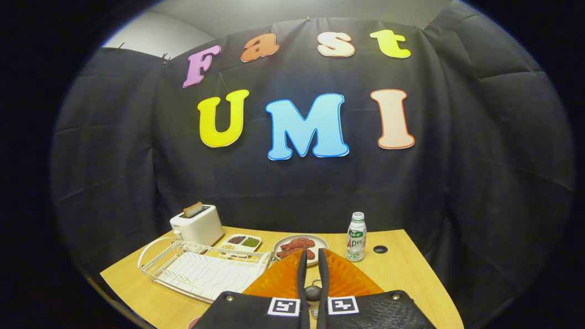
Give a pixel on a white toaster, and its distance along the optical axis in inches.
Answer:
(198, 226), 23 inches
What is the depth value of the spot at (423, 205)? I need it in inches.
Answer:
25
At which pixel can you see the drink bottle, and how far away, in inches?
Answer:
(357, 237), 18 inches
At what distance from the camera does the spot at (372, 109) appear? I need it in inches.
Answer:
26
